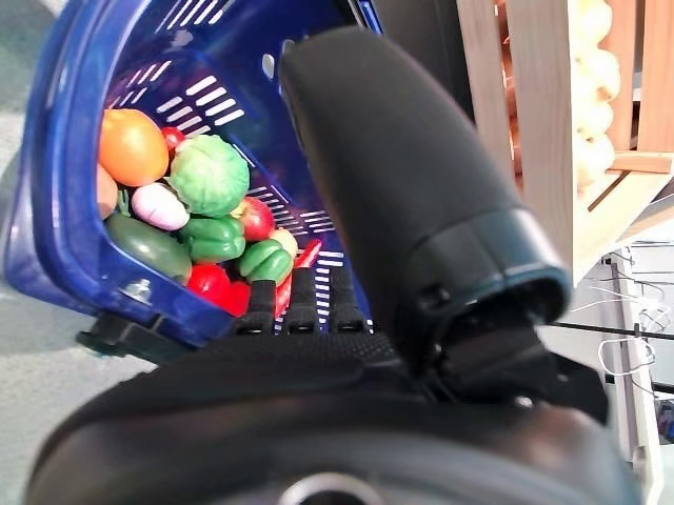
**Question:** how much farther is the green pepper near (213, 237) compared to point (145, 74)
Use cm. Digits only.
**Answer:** 9

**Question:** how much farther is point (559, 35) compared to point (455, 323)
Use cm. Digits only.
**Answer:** 25

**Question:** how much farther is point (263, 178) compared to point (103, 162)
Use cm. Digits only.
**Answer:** 12

